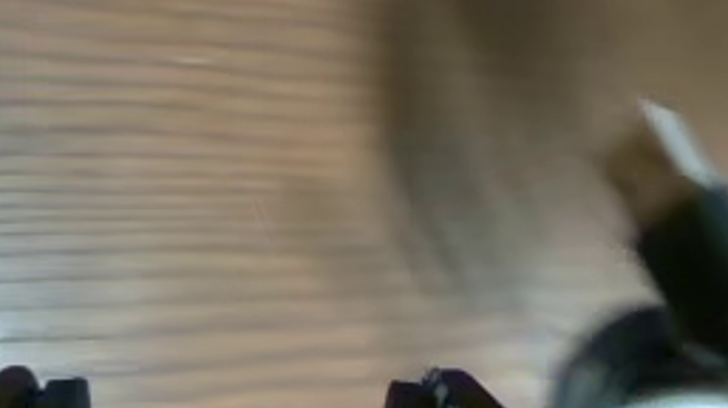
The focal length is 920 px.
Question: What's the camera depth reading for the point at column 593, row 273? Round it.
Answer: 29 centimeters

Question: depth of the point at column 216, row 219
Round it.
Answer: 19 centimeters

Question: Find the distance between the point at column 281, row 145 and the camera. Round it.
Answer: 20 centimeters

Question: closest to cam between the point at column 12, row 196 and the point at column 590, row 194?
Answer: the point at column 12, row 196

